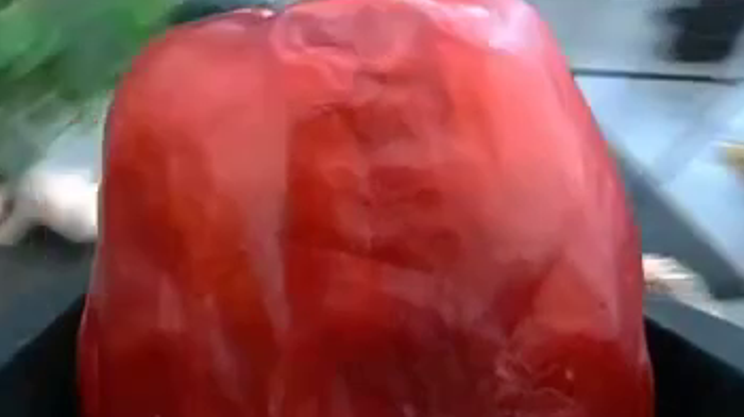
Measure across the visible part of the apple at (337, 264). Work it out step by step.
True size ≈ 6.1 cm
Opposite edges: (96, 264), (640, 264)
Size in the image = 640 - 96 = 544 px
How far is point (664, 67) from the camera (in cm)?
346.9
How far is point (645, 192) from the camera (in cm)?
254.8
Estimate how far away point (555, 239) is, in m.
0.071
